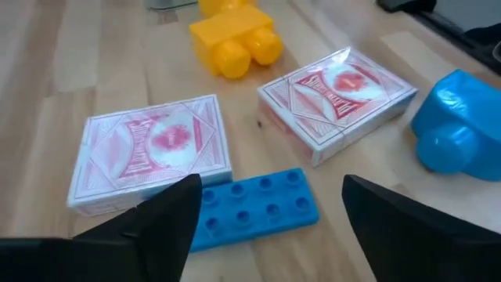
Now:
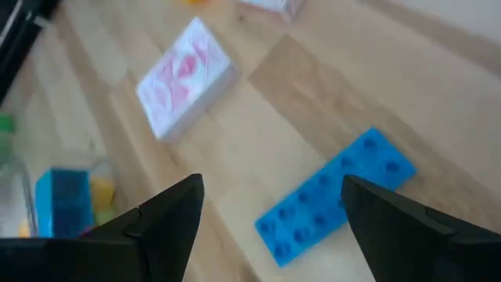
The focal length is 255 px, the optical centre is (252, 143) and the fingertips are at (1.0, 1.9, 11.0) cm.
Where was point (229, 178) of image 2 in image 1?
out of view
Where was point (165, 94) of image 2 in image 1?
[122, 150]
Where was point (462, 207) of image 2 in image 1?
out of view
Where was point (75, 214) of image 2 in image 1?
out of view
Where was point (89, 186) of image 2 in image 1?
out of view
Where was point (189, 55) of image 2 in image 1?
[183, 127]
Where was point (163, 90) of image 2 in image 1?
[122, 143]
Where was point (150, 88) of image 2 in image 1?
[106, 130]
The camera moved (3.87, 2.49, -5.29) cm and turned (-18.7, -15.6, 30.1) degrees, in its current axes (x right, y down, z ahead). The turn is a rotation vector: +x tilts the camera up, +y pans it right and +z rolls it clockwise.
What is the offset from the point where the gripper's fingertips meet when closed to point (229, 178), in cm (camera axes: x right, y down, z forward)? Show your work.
In image 1: out of view, so can't triangulate
Depth ~ 19.6 cm
Right of the camera = (x - centre x) * depth / focal length = (229 - 252) * 19.6 / 255 = -1.8 cm
Down from the camera = (y - centre y) * depth / focal length = (178 - 143) * 19.6 / 255 = 2.7 cm
Offset = (right, down, depth) - fingertips = (-1.8, 2.7, 19.6) - (1.0, 1.9, 11.0) = (-2.8, 0.8, 8.6) cm
Would closing now pinch that exact spot? no
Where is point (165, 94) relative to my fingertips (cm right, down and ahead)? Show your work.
In image 1: (122, 150)
Lens distortion: small
Corrected for the turn = (122, 150) rotated by (18.7, 15.6, -30.1) degrees = (196, 114)
Disparity in x = 196 - 165 = 31 px
Pixels from centre = 196 - 252 = -56 px
Depth = (focal length * move right - pixels from centre * move ahead) / disparity = (255 * 3.87 - (-56) * (-5.29)) / 31 = (986.85 - 296.24) / 31 = 690.61 / 31 = 22.3 cm
Right of the camera = (x - centre x) * depth / focal length = (165 - 252) * 22.3 / 255 = -7.6 cm
Down from the camera = (y - centre y) * depth / focal length = (94 - 143) * 22.3 / 255 = -4.3 cm
Offset = (right, down, depth) - fingertips = (-7.6, -4.3, 22.3) - (1.0, 1.9, 11.0) = (-8.6, -6.2, 11.3) cm
Would closing now pinch that exact spot? no
